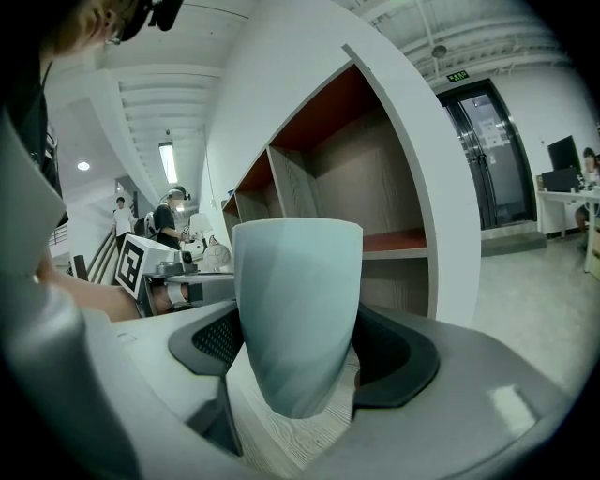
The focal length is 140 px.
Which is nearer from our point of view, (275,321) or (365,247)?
(275,321)

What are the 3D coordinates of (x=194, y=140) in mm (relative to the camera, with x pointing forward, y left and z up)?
(1744, 1750, 1603)

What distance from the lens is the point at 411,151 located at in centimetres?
11.9

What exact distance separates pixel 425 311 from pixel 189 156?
3.413 m

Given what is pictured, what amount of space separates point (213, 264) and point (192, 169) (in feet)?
10.145

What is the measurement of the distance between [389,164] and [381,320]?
0.293 metres

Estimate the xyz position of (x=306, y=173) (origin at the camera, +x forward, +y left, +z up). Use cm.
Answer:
(36.8, -1.5, 17.3)

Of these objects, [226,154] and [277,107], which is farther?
[226,154]

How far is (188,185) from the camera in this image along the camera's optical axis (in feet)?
9.366

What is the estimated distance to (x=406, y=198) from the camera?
0.231 meters

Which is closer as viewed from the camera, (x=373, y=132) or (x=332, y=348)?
(x=332, y=348)

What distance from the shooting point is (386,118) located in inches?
8.18

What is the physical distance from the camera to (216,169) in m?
1.277

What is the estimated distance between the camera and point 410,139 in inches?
4.54

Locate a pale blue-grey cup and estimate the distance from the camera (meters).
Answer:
[297, 309], 0.054 meters

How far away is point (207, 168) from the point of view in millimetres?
1634

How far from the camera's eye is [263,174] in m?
0.459

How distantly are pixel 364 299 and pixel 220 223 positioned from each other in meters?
1.668
